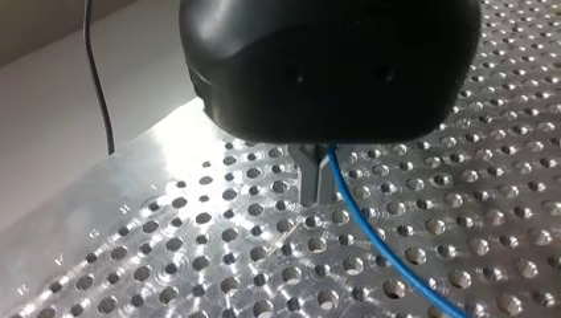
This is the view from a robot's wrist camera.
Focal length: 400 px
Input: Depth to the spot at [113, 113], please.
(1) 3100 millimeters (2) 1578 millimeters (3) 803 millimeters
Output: (2)
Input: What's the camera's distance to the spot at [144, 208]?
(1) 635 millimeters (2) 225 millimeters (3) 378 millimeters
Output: (2)
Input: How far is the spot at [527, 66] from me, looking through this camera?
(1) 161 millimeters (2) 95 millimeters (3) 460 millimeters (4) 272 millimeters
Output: (4)
